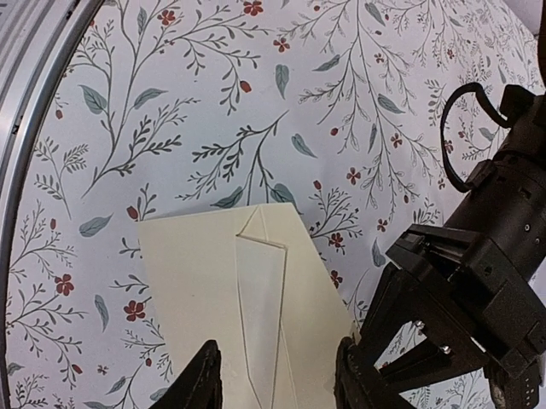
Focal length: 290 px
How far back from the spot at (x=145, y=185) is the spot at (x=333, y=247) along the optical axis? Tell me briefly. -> Just about 4.1 cm.
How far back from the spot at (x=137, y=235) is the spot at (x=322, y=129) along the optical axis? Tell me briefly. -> Just about 3.8 cm.
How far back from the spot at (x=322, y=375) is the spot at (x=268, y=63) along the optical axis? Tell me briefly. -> Just about 9.7 cm.
